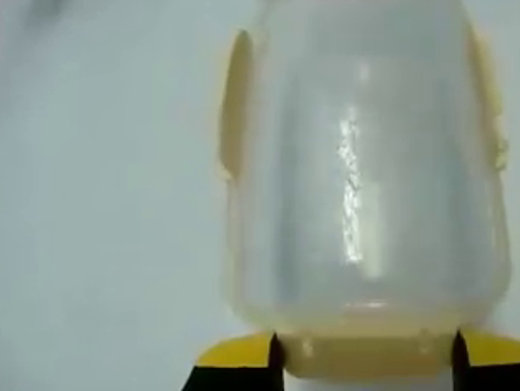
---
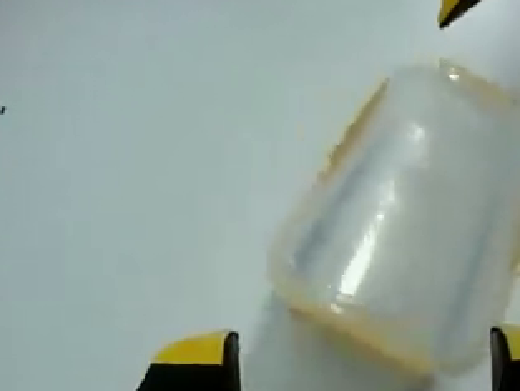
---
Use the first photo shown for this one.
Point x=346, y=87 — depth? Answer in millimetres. 203
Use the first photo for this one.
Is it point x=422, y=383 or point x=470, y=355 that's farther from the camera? point x=422, y=383
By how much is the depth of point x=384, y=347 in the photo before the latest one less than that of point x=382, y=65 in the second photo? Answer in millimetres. 192
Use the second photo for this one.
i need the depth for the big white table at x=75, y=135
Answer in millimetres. 294
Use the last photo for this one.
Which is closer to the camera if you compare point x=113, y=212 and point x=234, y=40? point x=113, y=212
